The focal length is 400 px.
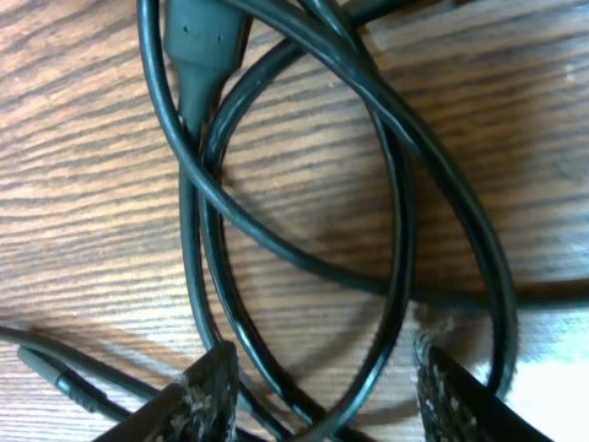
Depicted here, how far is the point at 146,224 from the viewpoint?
0.11m

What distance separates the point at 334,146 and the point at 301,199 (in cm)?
1.5

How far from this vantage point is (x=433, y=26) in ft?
0.23

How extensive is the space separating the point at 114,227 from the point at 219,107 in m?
0.05

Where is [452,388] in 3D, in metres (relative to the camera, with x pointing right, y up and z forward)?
(0.028, -0.030, 0.068)

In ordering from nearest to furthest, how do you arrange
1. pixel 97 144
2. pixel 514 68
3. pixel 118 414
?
pixel 514 68 → pixel 97 144 → pixel 118 414

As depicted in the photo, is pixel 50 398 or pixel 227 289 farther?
pixel 50 398

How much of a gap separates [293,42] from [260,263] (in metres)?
0.05

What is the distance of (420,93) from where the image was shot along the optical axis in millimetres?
74

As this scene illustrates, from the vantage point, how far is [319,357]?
0.11 metres

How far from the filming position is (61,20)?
0.10 meters

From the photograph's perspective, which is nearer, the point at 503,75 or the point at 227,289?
the point at 503,75

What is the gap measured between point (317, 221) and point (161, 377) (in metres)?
0.09

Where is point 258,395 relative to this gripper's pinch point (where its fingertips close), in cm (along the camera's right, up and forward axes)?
(-1.9, -2.0, 2.9)

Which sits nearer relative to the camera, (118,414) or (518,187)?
(518,187)

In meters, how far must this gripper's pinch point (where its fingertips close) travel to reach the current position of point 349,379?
0.02

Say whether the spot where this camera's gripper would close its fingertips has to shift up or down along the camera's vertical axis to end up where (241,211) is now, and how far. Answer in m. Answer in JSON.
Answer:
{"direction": "up", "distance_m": 0.036}

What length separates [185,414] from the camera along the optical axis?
0.213 ft

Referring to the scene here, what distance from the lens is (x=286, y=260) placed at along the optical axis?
0.10 metres

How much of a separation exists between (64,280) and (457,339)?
0.401 ft

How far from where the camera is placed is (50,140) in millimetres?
115

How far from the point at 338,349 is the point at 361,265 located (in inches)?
1.06

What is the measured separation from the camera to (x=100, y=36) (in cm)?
9.6

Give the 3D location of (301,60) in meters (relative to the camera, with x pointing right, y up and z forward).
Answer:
(0.002, 0.032, 0.080)

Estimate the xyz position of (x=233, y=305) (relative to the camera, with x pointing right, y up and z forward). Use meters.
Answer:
(-0.016, -0.023, 0.110)

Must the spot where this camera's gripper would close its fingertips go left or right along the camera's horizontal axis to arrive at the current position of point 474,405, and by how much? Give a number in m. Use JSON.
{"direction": "right", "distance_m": 0.021}

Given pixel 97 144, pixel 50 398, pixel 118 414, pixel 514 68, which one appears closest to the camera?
pixel 514 68
